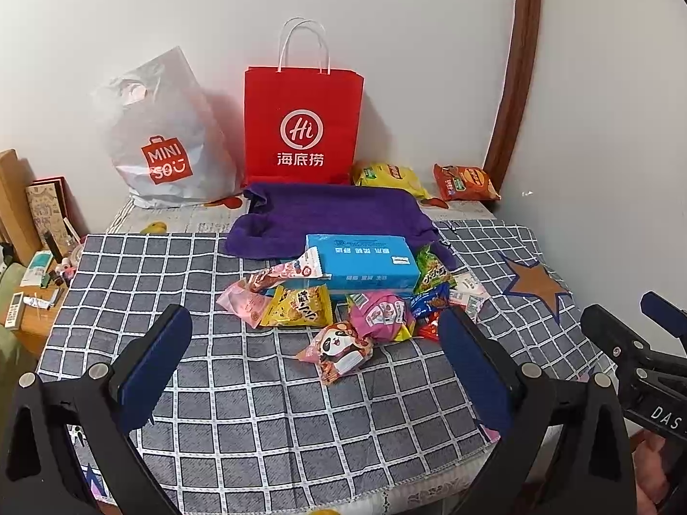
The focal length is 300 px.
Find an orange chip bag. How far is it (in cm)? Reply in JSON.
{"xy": [459, 182], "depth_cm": 71.2}
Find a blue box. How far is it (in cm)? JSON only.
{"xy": [354, 263], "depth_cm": 39.3}
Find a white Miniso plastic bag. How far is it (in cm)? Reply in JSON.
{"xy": [163, 136], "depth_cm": 48.2}
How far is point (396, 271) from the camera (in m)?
0.387
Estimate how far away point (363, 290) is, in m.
0.397
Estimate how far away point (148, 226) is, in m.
0.514
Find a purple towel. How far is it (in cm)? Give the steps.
Location: (284, 212)
Opposite edges: (235, 221), (431, 221)
Size in the image = 431 − 235 = 196 px
Actual size ≈ 35.3 cm
Distance = focal length × actual size / size in the image = 300 × 35.3 / 196 = 54.0 cm
